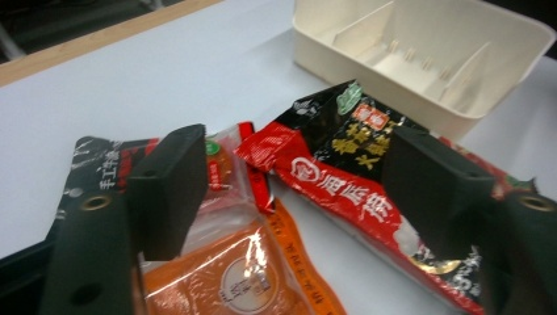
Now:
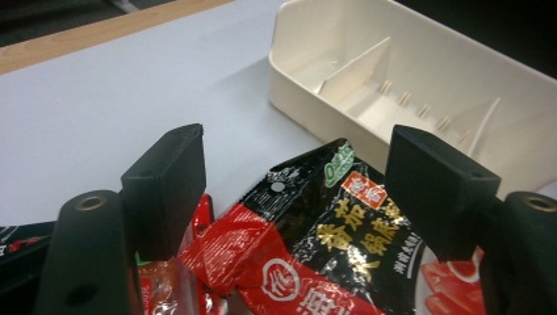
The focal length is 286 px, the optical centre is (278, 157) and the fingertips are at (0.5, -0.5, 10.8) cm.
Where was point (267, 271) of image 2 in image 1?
[295, 164]
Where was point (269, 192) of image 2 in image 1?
[295, 115]
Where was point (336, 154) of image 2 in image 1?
[347, 89]
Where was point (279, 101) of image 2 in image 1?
[301, 59]
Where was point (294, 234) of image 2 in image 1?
[315, 142]
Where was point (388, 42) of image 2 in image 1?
[392, 5]
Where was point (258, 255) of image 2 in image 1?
[288, 151]
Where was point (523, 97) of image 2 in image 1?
[509, 40]
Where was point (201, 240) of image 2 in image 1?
[247, 142]
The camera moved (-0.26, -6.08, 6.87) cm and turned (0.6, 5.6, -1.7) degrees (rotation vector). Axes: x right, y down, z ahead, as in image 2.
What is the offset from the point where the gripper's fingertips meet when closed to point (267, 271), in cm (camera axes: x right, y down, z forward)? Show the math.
Match in image 1: (295, 164)
Lens distortion: small
With the camera's turn undone = (295, 164) rotated by (-0.6, -5.6, 1.7) degrees = (267, 167)
Shift in y = 167 − 271 = -104 px
Pixels from centre = 167 − 157 = 10 px
Depth = (focal length × move down − pixels from centre × move ahead) / shift = (286 × (-6.08) − 10 × 6.87) / (-104) = (-1738.88 − 68.7) / (-104) = -1807.58 / (-104) = 17.4 cm
Right of the camera = (x − centre x) × depth / focal length = (267 − 278) × 17.4 / 286 = -0.7 cm
Down from the camera = (y − centre y) × depth / focal length = (271 − 157) × 17.4 / 286 = 6.9 cm
Offset = (right, down, depth) − fingertips = (-0.7, 6.9, 17.4) − (0.5, -0.5, 10.8) = (-1.2, 7.4, 6.6) cm
Would the fingertips close on that exact spot? no
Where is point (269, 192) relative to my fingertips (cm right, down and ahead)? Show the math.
Match in image 1: (295, 115)
Lens distortion: small
With the camera's turn undone = (295, 115) rotated by (-0.6, -5.6, 1.7) degrees = (268, 118)
Shift in y = 118 − 192 = -74 px
Pixels from centre = 118 − 157 = -39 px
Depth = (focal length × move down − pixels from centre × move ahead) / shift = (286 × (-6.08) − (-39) × 6.87) / (-74) = (-1738.88 − (-267.93)) / (-74) = -1470.95 / (-74) = 19.9 cm
Right of the camera = (x − centre x) × depth / focal length = (269 − 278) × 19.9 / 286 = -0.6 cm
Down from the camera = (y − centre y) × depth / focal length = (192 − 157) × 19.9 / 286 = 2.4 cm
Offset = (right, down, depth) − fingertips = (-0.6, 2.4, 19.9) − (0.5, -0.5, 10.8) = (-1.1, 2.9, 9.1) cm
Would the fingertips close on that exact spot? no
